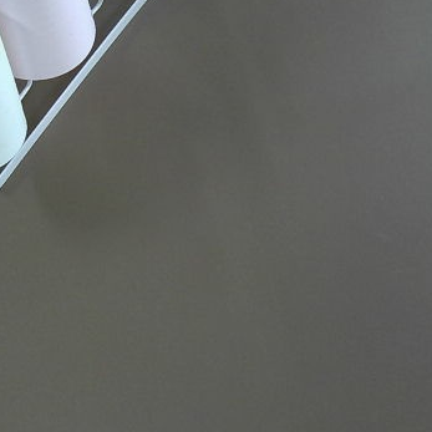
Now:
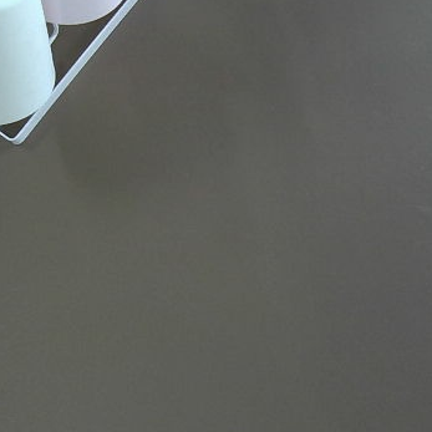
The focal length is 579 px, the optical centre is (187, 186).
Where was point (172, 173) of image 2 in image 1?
[143, 212]
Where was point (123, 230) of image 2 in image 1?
[99, 269]
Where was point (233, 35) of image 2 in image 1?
[197, 79]
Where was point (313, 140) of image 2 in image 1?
[276, 175]
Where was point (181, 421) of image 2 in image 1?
out of view
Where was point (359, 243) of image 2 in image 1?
[323, 272]
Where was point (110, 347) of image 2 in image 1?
[89, 382]
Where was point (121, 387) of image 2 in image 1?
[100, 421]
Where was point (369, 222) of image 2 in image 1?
[332, 251]
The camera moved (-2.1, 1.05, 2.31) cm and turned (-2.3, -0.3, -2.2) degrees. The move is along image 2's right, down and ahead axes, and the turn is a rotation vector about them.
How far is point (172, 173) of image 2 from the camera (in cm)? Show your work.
Match in image 1: (143, 212)
Lens distortion: small
Without the rotation = (143, 212) rotated by (2.3, 0.3, 2.2) degrees = (146, 187)
Shift in x = 146 − 172 = -26 px
Pixels from centre = 146 − 187 = -41 px
Depth = (focal length × move right − pixels from centre × move ahead) ÷ shift = (579 × (-2.1) − (-41) × 2.31) ÷ (-26) = (-1215.9 − (-94.71)) ÷ (-26) = -1121.19 ÷ (-26) = 43.1 cm
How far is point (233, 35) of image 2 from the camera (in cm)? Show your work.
Match in image 1: (197, 79)
Lens distortion: small
Without the rotation = (197, 79) rotated by (2.3, 0.3, 2.2) degrees = (205, 55)
Shift in x = 205 − 233 = -28 px
Pixels from centre = 205 − 187 = 18 px
Depth = (focal length × move right − pixels from centre × move ahead) ÷ shift = (579 × (-2.1) − 18 × 2.31) ÷ (-28) = (-1215.9 − 41.58) ÷ (-28) = -1257.48 ÷ (-28) = 44.9 cm
